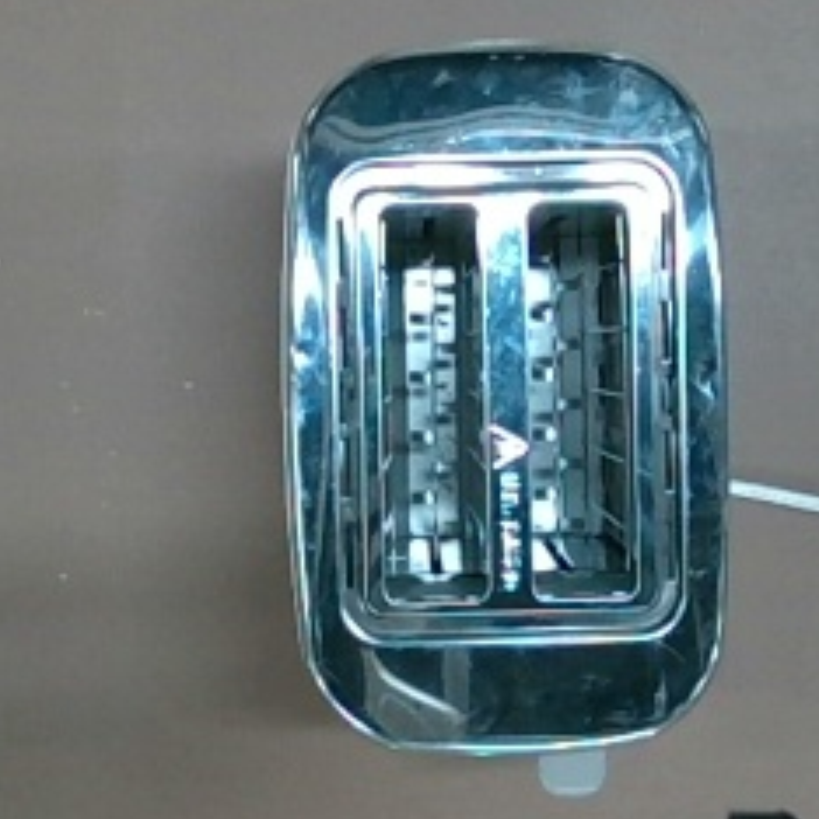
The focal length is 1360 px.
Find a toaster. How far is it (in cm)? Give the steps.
Location: (502, 397)
Opposite edges: (500, 49), (514, 749)
Span in pixels = √((514 − 500)² + (749 − 49)²) = 700 px
True span ≈ 24.7 cm
Distance = focal length × true span / span in pixels = 1360 × 24.7 / 700 = 48.0 cm
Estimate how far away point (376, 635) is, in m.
0.47
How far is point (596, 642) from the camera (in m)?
0.47
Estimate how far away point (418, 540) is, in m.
0.50
